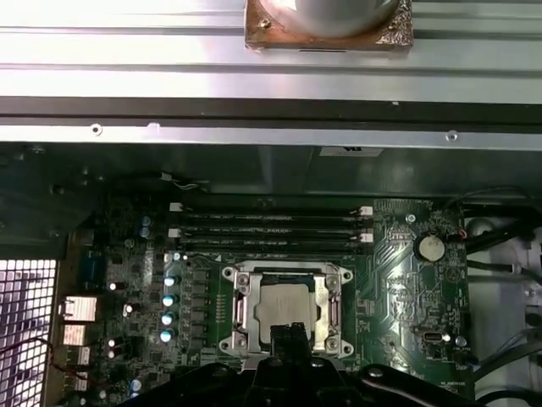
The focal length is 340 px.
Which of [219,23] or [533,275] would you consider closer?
[533,275]

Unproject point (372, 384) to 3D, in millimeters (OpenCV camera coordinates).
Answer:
(31, 54, 101)

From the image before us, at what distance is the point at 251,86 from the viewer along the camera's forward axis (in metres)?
0.318

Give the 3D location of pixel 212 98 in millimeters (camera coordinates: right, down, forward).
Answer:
(-22, -42, 131)

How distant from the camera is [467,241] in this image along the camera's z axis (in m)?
0.279

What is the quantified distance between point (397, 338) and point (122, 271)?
224 mm

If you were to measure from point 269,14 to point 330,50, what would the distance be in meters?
0.066

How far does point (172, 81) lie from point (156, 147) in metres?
0.213

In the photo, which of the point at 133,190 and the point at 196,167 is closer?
the point at 196,167

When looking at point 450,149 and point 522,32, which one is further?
point 522,32

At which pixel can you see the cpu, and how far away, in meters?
(284, 306), 0.255 meters

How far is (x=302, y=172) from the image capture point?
213mm

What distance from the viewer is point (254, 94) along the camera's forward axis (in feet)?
1.039

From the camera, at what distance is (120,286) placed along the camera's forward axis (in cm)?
26.4

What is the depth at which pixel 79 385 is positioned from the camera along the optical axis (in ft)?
0.795

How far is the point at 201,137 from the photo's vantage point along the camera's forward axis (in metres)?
0.129

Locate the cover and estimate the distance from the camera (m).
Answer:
(322, 327), 0.254 m

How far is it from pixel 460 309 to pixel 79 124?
0.927ft

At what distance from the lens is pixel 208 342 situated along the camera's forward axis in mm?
259
